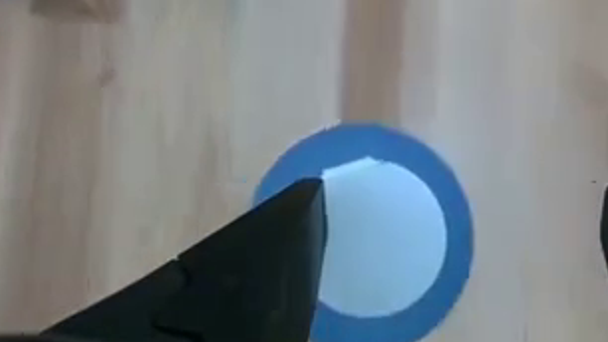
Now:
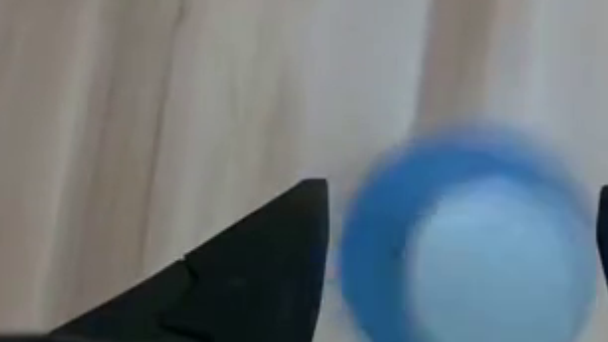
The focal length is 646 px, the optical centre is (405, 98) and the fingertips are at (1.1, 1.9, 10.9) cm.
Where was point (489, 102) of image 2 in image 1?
[405, 131]
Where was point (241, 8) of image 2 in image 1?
[164, 63]
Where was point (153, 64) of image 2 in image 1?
[81, 123]
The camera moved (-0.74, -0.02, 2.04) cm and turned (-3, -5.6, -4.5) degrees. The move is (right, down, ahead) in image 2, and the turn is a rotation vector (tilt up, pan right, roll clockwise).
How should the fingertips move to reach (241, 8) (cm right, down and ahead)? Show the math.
Same point in image 1: (164, 63)
Lens distortion: small
Without the rotation = (164, 63) rotated by (3, 5.6, 4.5) degrees = (237, 15)
Shift in y = 15 − 8 = 7 px, too small to triangulate
Depth by eye ≈ 26.0 cm
Right of the camera = (x − centre x) × depth ÷ focal length = (241 − 405) × 26.0 ÷ 646 = -6.6 cm
Down from the camera = (y − centre y) × depth ÷ focal length = (8 − 98) × 26.0 ÷ 646 = -3.6 cm
From the fingertips = (right, down, depth) − fingertips = (-6.6, -3.6, 26.0) − (1.1, 1.9, 10.9) = (-7.7, -5.5, 15.1) cm
If I closed now, would that point be between the fingertips? no
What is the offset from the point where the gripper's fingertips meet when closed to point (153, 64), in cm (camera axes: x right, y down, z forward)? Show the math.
Same point in image 1: (81, 123)
Lens distortion: small
Without the rotation = (81, 123) rotated by (3, 5.6, 4.5) degrees = (157, 67)
Shift in x = 157 − 153 = 4 px, too small to triangulate
Depth by eye ≈ 25.5 cm
Right of the camera = (x − centre x) × depth ÷ focal length = (153 − 405) × 25.5 ÷ 646 = -9.9 cm
Down from the camera = (y − centre y) × depth ÷ focal length = (64 − 98) × 25.5 ÷ 646 = -1.3 cm
From the fingertips = (right, down, depth) − fingertips = (-9.9, -1.3, 25.5) − (1.1, 1.9, 10.9) = (-11.0, -3.2, 14.6) cm
If I closed now, would that point be between the fingertips? no
